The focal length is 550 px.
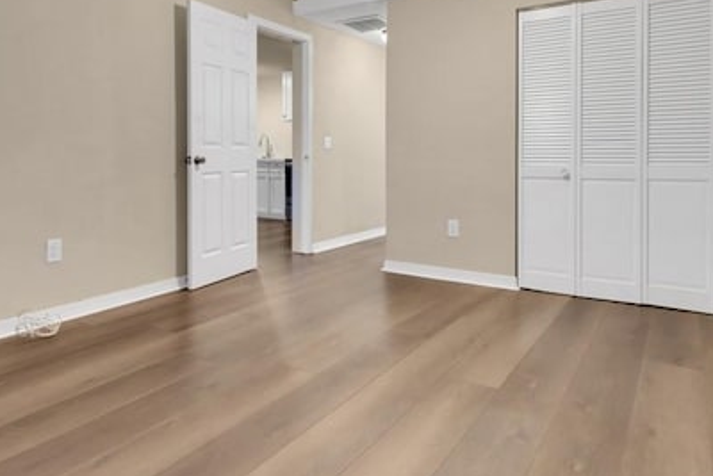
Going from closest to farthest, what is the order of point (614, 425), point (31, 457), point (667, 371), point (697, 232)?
point (31, 457)
point (614, 425)
point (667, 371)
point (697, 232)

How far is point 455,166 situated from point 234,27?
6.44 ft

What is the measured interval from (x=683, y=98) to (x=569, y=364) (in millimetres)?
1867

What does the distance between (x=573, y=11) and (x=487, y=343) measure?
7.42ft

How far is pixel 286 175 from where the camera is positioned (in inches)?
297

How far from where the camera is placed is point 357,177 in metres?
5.76

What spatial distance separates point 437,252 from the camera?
4.28 meters

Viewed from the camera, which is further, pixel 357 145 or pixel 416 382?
pixel 357 145

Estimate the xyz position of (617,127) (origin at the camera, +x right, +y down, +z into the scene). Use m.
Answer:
(1.64, -0.72, 3.61)

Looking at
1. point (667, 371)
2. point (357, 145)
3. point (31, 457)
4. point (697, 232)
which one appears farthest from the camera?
point (357, 145)

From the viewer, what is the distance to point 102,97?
10.5 ft

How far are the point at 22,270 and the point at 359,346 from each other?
188 cm

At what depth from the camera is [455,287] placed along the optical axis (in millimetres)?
4047

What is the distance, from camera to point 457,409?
219 cm

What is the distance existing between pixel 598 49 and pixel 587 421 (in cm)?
248

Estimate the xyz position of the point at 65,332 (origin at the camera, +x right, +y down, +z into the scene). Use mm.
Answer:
(-1609, 516, 2963)

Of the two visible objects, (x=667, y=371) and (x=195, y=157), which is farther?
(x=195, y=157)

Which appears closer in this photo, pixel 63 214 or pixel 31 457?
pixel 31 457

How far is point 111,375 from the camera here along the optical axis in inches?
94.8

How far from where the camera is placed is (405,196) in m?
4.37

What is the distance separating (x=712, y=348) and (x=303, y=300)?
7.19 ft

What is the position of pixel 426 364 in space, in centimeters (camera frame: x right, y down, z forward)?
(31, 56, 262)

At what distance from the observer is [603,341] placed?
299 centimetres
